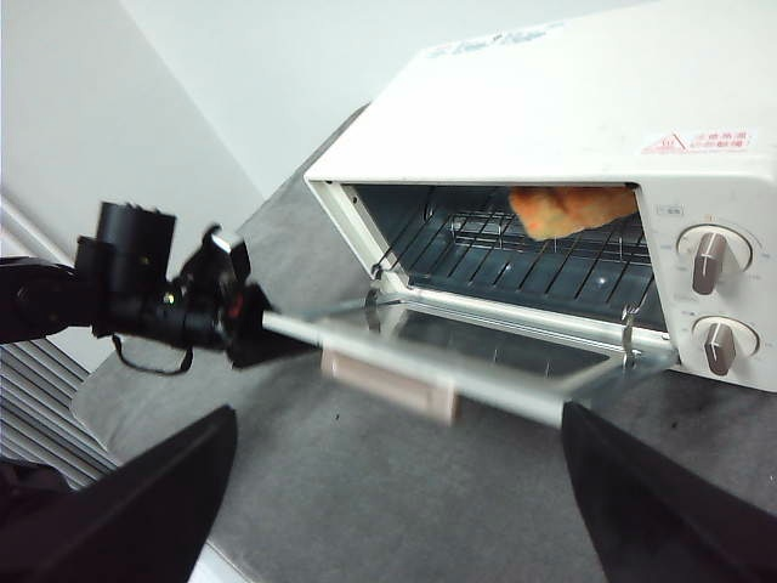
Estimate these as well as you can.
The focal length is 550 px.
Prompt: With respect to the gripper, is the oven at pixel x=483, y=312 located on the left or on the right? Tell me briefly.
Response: Easy: right.

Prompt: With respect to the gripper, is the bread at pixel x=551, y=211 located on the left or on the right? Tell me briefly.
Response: Easy: right.

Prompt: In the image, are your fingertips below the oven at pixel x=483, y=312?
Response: Yes.

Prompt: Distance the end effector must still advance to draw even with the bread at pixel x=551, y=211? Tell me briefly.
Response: It's 27.1 cm.

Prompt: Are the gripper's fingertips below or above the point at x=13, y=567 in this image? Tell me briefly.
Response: In the image, the gripper's fingertips are above the point at x=13, y=567.

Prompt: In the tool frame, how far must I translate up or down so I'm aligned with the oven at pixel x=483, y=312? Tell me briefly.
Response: It's 13.2 cm down in the gripper's frame.

